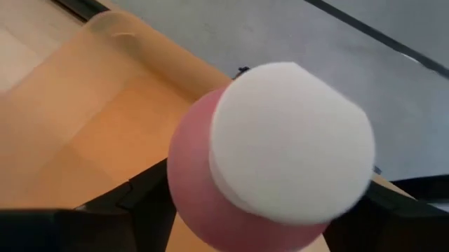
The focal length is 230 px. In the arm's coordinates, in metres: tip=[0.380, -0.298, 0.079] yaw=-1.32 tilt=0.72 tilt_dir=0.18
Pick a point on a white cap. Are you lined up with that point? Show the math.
White cap: at (292, 153)
Going straight down, the gripper lands at: (245, 162)
Error right in the image ≈ 0.002 m
Error up in the image ≈ -0.009 m (measured parallel to the ground, though from here the point appears above the landing spot)
Image right, in the arm's axes = (cos(yaw), sin(yaw)) = (cos(-1.32), sin(-1.32)) = (0.248, -0.969)
Image up, in the arm's axes = (-sin(yaw), cos(yaw)) = (0.969, 0.248)
Move = error right * image right + error up * image up = 0.002 * (0.248, -0.969) + (-0.009) * (0.969, 0.248) = (-0.008, -0.004) m
Goal = tip + move = (0.380, -0.298) + (-0.008, -0.004) = (0.372, -0.302) m
Length of the move = sqrt((-0.008)^2 + (-0.004)^2) = 0.009 m
Lined up (within 0.02 m)? 0.009 < 0.02, so yes
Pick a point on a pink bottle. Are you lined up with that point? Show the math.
Pink bottle: at (271, 153)
Going straight down, the gripper lands at: (245, 162)
Error right in the image ≈ -0.003 m
Error up in the image ≈ -0.008 m (measured parallel to the ground, though from here the point appears above the landing spot)
Image right, in the arm's axes = (cos(yaw), sin(yaw)) = (cos(-1.32), sin(-1.32)) = (0.248, -0.969)
Image up, in the arm's axes = (-sin(yaw), cos(yaw)) = (0.969, 0.248)
Move = error right * image right + error up * image up = -0.003 * (0.248, -0.969) + (-0.008) * (0.969, 0.248) = (-0.008, 0.001) m
Goal = tip + move = (0.380, -0.298) + (-0.008, 0.001) = (0.372, -0.297) m
Length of the move = sqrt((-0.008)^2 + 0.001^2) = 0.008 m
Lined up (within 0.02 m)? 0.008 < 0.02, so yes
